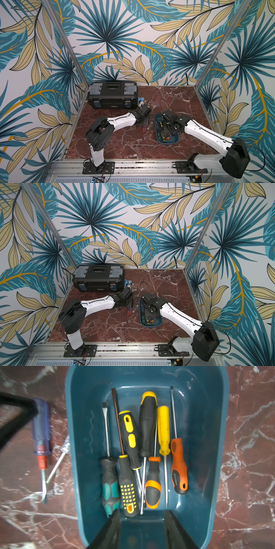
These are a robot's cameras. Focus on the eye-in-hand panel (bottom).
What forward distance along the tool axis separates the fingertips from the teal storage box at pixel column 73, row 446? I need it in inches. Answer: ~1.7 in
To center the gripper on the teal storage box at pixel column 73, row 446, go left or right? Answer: left
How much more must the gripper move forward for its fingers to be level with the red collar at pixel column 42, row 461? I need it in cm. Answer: ~8.5 cm
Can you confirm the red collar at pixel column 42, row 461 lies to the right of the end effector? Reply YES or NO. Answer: NO
